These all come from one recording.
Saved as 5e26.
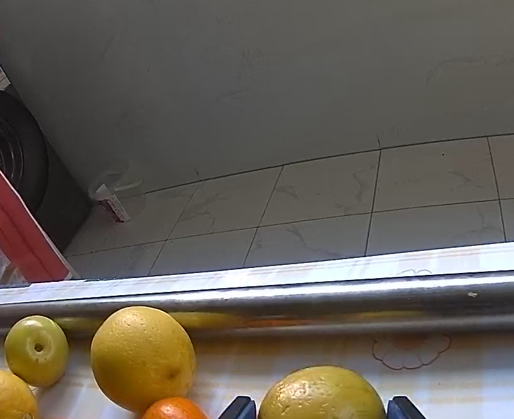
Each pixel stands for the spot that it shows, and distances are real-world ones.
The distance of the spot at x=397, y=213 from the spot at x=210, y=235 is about 51.0 centimetres.
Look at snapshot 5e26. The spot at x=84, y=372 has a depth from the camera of 28.7 centimetres.
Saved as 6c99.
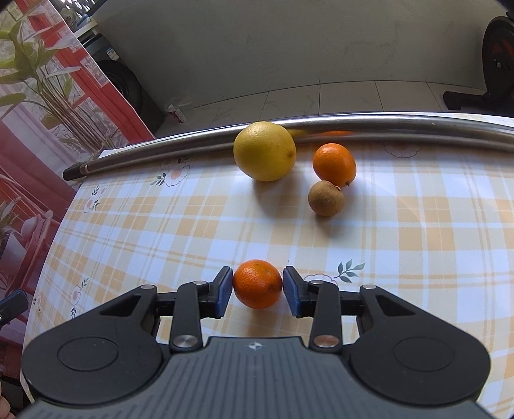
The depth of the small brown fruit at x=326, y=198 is 17.4 centimetres.
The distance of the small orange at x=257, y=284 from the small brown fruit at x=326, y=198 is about 8.6 centimetres.
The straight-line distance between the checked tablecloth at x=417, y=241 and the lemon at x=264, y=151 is 14.4 centimetres.
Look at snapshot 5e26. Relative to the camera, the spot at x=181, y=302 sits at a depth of 26.1 centimetres.
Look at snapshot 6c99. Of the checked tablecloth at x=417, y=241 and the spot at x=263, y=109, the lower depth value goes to the checked tablecloth at x=417, y=241.
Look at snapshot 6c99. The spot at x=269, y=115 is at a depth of 112.7 centimetres.
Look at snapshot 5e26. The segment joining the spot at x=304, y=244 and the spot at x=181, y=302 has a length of 85.3 centimetres.
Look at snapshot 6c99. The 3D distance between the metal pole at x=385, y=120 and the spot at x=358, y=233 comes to 11.4 centimetres.
